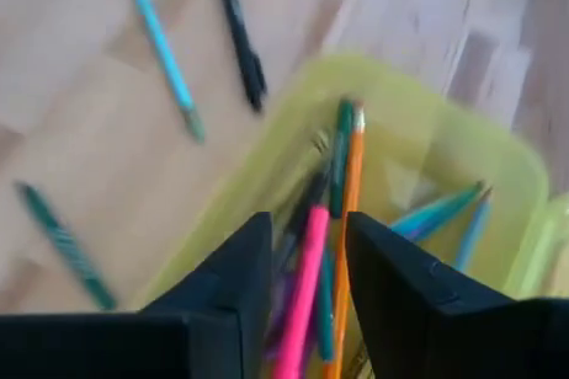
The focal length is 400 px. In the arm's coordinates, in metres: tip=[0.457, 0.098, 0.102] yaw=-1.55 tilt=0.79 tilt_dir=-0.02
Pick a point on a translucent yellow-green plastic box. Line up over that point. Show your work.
Translucent yellow-green plastic box: pixel (565, 247)
Where the gripper would land: (284, 278)
Gap right in the picture ≈ 0.159 m
Gap up in the picture ≈ 0.019 m
Picture right, in the arm's axes = (cos(yaw), sin(yaw)) = (cos(-1.55), sin(-1.55)) = (0.021, -1.000)
Picture up, in the arm's axes = (-sin(yaw), cos(yaw)) = (1.000, 0.021)
Move = gap right × picture right + gap up × picture up = 0.159 × (0.021, -1.000) + 0.019 × (1.000, 0.021) = (0.022, -0.159) m
Target = tip + move = (0.457, 0.098) + (0.022, -0.159) = (0.479, -0.061) m
Length of the move = √(0.022² + (-0.159)²) = 0.161 m
Already lined up (within 0.02 m)? 0.161 ≥ 0.02, so no
